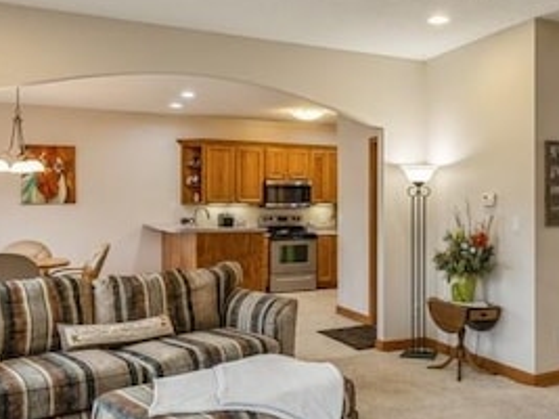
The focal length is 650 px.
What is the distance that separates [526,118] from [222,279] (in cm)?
255

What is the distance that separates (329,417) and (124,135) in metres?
7.08

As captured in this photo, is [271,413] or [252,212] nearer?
[271,413]

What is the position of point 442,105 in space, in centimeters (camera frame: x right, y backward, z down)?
(150, -573, -94)

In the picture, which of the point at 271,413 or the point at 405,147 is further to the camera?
the point at 405,147

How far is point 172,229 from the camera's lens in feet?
30.5

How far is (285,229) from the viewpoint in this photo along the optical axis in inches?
401

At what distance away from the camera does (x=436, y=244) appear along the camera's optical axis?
5.80 m

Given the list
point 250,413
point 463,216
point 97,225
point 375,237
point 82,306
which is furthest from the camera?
point 97,225

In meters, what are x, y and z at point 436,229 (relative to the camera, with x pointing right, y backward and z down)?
(1.45, -5.80, 0.18)

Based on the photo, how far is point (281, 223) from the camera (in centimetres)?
1036

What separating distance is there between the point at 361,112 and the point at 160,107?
413 cm

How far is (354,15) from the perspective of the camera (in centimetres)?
462

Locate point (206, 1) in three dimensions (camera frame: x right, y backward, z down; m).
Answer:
(-0.46, -4.46, -1.40)

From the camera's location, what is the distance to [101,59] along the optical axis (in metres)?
4.98

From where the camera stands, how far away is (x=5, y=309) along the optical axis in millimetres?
4063

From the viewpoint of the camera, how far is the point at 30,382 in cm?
351

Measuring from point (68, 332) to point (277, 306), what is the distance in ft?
4.14

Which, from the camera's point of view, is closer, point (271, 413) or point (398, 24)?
point (271, 413)

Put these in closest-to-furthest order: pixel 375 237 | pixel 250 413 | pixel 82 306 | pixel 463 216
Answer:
pixel 250 413 < pixel 82 306 < pixel 463 216 < pixel 375 237

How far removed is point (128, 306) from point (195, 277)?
52 cm

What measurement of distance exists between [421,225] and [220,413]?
3473 mm

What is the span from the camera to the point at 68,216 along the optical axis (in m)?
9.21
